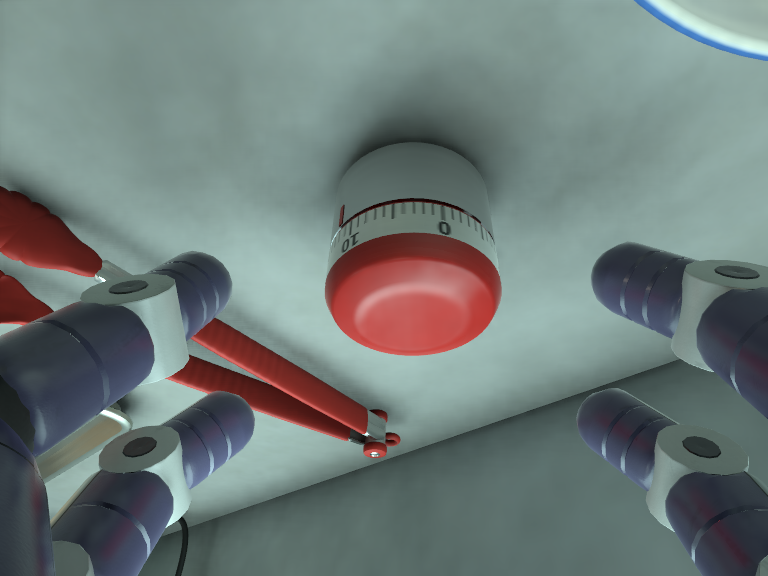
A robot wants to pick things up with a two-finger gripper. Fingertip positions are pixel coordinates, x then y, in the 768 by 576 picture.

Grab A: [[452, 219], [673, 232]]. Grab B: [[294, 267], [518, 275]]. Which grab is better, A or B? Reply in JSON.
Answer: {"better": "B", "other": "finger_hits_object"}

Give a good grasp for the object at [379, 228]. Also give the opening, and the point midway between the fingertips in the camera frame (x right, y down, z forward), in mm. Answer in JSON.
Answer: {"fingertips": [[300, 250], [526, 246]], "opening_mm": 83, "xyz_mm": [10, -15, 194]}

